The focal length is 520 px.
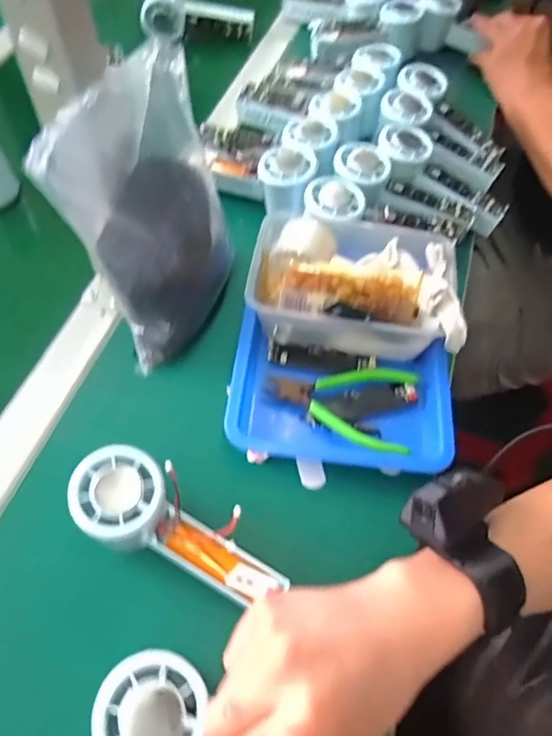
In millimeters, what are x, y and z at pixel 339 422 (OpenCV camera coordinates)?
(49, 42, 408)

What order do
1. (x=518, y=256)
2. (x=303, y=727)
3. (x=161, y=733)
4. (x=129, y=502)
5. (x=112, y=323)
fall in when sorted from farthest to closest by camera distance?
(x=518, y=256), (x=112, y=323), (x=129, y=502), (x=161, y=733), (x=303, y=727)

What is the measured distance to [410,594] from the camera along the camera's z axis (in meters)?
0.30

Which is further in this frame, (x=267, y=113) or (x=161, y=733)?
(x=267, y=113)

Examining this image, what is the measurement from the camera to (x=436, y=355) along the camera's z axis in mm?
434

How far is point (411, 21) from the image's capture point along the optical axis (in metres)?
0.69

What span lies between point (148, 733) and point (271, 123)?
583mm

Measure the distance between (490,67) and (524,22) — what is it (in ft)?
0.19

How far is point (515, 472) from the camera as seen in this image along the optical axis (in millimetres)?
1142

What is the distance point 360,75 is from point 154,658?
1.983ft

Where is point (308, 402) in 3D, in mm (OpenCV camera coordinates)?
(26, 28, 424)

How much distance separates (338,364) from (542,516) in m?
0.19

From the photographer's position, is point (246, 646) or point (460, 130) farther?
point (460, 130)

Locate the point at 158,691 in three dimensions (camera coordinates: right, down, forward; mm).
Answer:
(-61, 170, 275)

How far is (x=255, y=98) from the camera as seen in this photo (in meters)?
0.61

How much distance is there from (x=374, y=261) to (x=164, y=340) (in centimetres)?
19.4

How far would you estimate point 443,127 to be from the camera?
1.925 feet

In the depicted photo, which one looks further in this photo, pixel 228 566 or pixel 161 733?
pixel 228 566

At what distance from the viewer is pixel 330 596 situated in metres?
0.29

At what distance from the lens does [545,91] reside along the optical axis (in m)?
0.62

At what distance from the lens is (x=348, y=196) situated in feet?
1.62

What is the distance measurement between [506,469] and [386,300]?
0.88 m

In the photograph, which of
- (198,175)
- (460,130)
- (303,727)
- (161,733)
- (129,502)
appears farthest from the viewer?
(460,130)
